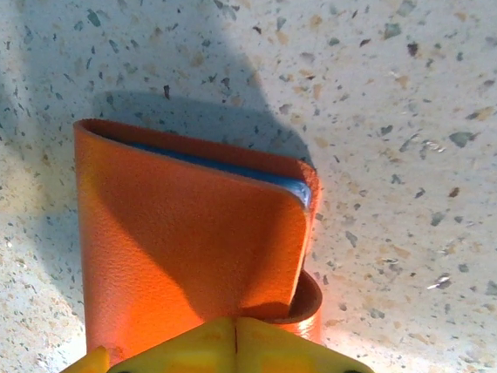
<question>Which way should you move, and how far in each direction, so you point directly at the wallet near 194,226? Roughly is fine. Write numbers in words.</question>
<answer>zero inches left and one inch up</answer>
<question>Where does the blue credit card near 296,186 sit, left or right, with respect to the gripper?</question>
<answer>right</answer>
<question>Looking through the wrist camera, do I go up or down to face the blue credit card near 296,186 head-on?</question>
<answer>up</answer>
